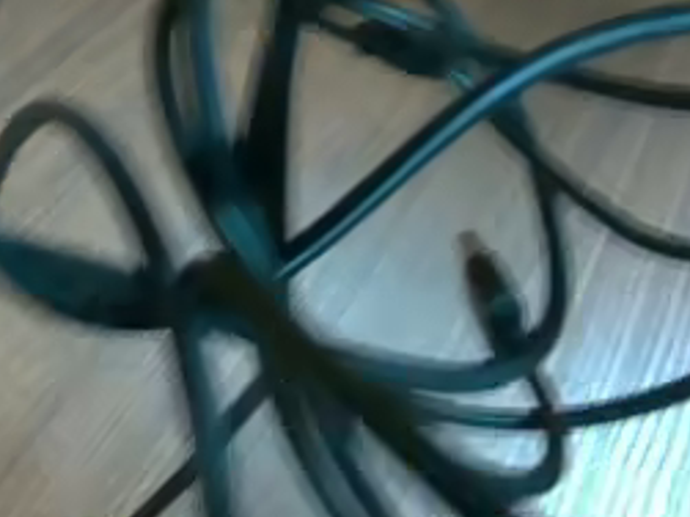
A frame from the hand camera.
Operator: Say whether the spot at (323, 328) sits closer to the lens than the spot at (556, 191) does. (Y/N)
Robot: Y
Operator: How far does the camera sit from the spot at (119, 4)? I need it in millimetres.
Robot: 428mm
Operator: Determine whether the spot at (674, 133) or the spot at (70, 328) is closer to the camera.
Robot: The spot at (70, 328)
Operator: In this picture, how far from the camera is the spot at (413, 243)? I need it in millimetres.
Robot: 440mm
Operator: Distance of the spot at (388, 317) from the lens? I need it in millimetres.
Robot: 413mm
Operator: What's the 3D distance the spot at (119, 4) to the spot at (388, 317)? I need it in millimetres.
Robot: 200mm
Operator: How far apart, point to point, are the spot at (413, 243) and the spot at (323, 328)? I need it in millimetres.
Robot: 74mm
